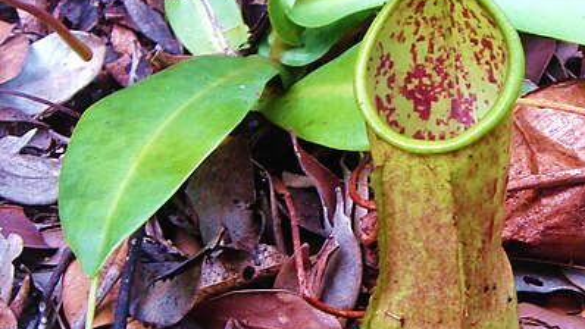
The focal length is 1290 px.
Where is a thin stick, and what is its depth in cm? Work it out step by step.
Position in the image: (294, 235)
Edge pixels: (278, 178), (307, 295)
Size in pixels = sqrt((307 - 278)^2 + (295 - 178)^2) = 121 px
True size: about 2.8 cm
Distance = focal length * true size / size in pixels = 1290 * 2.8 / 121 = 29.9 cm
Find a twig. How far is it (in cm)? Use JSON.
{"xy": [47, 306], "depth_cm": 29.0}
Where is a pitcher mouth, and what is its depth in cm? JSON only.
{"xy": [438, 62], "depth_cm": 24.8}
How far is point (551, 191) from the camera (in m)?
0.281
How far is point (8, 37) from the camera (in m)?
0.333
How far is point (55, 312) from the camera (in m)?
0.290
